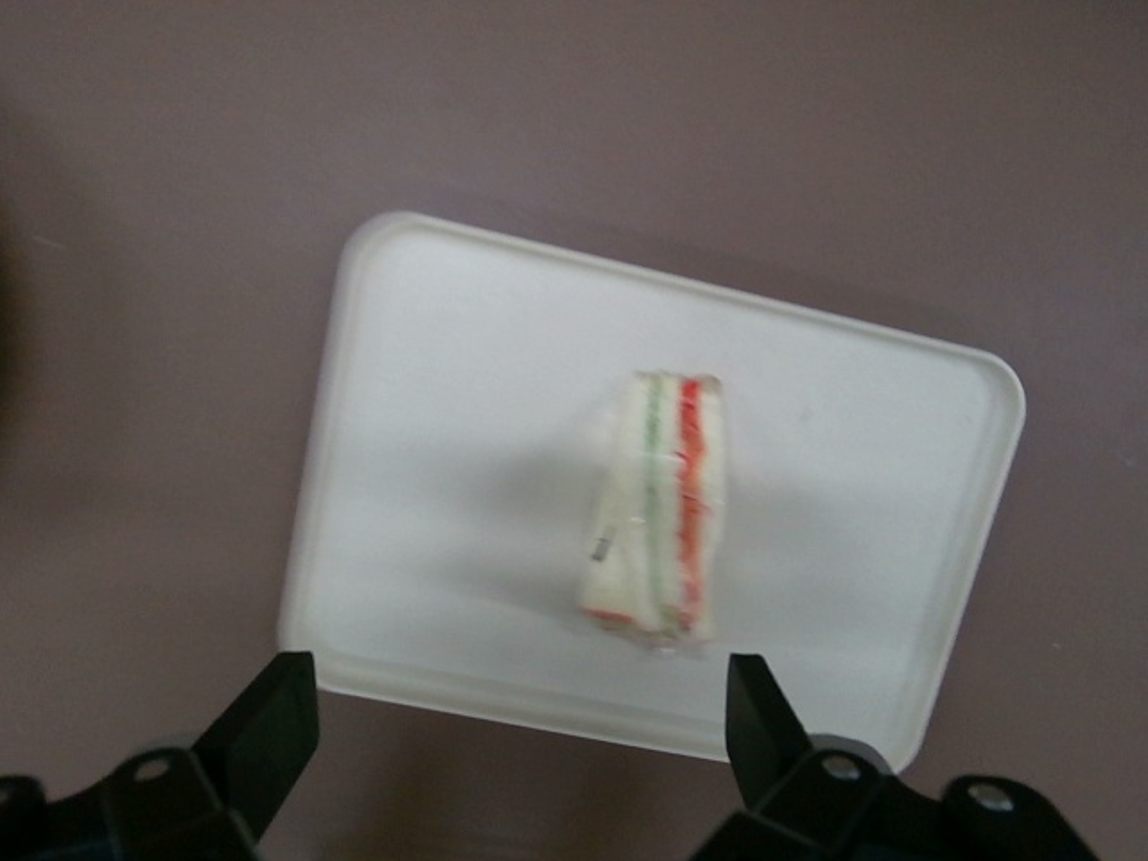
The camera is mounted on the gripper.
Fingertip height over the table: 22.7cm.
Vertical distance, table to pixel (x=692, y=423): 2.9cm.
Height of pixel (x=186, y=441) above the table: 0.0cm.
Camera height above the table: 38.1cm.
